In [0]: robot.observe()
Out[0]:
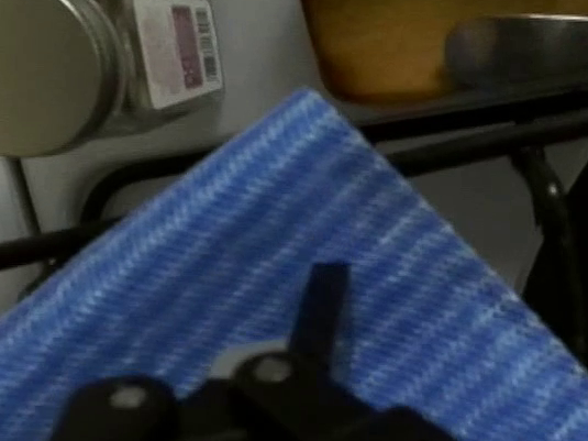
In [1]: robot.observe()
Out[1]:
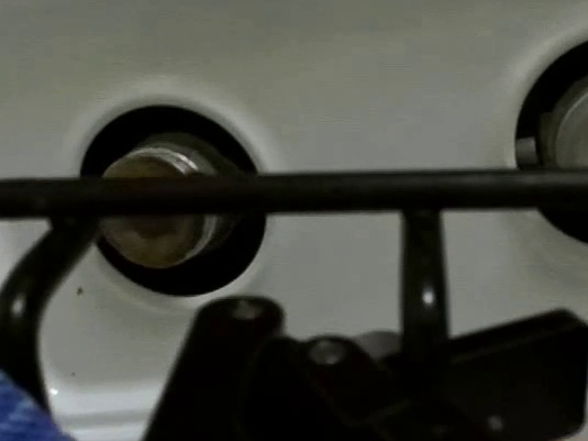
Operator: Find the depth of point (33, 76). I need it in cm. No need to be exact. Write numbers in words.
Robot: Forty-two centimetres
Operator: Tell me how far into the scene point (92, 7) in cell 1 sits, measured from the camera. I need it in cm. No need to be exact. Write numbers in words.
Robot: Forty centimetres
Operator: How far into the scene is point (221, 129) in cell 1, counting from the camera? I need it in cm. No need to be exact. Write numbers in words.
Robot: Forty-one centimetres
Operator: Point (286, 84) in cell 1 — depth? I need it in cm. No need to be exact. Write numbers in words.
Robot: Thirty-nine centimetres
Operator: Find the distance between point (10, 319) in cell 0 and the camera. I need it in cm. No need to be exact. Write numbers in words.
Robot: Sixteen centimetres
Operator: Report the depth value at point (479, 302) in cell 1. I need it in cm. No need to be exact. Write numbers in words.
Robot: Thirty-nine centimetres
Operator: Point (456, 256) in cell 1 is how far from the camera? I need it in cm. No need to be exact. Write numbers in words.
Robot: Thirty-nine centimetres
